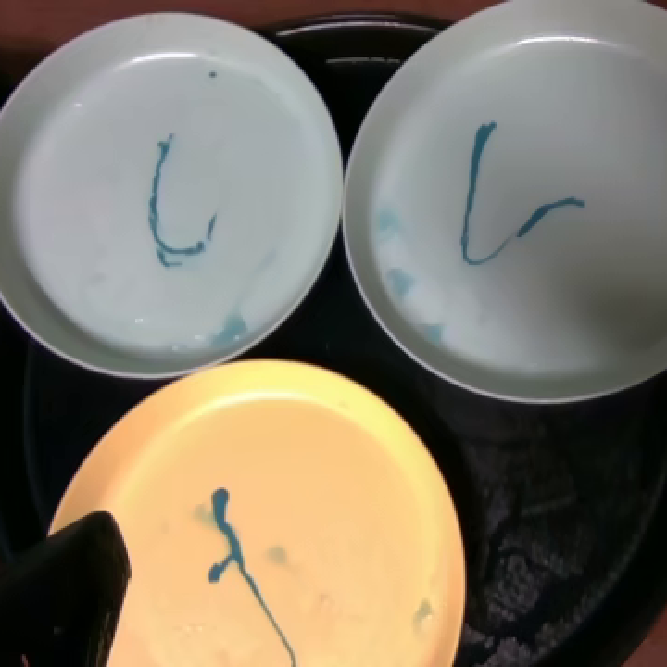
Operator: Estimate the camera's range to the yellow plate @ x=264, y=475. A rough figure will do.
Robot: about 0.28 meters
Operator: Going 0.3 meters along the direction the fingers point: short of the round black tray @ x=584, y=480 still?
Robot: nope
Operator: Should the hand be moved left or right to match up with the yellow plate?
Robot: left
